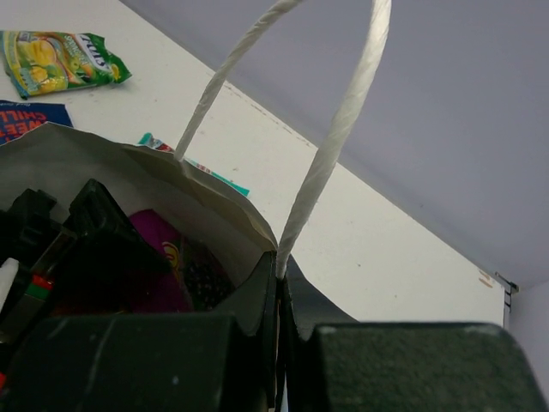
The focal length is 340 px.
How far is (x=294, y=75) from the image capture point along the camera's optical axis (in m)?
0.651

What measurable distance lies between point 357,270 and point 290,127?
31.8 centimetres

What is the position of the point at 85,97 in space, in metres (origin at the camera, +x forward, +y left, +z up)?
(0.524, 0.308, 0.179)

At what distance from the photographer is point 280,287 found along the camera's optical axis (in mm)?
104

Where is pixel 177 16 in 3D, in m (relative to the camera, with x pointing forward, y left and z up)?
(0.699, 0.217, 0.407)

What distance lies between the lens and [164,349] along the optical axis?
31 millimetres

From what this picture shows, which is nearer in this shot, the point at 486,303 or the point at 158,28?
the point at 486,303

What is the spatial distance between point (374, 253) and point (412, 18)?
37.4cm

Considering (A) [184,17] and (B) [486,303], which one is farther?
(A) [184,17]

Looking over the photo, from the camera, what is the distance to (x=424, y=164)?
2.073ft

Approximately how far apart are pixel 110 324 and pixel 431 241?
0.690 meters

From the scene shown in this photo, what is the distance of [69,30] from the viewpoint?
0.595 meters

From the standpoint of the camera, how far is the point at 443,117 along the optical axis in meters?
0.568

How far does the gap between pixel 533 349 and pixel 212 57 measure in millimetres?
819

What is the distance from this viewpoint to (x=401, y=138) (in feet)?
2.050

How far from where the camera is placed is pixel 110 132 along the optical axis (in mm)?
505
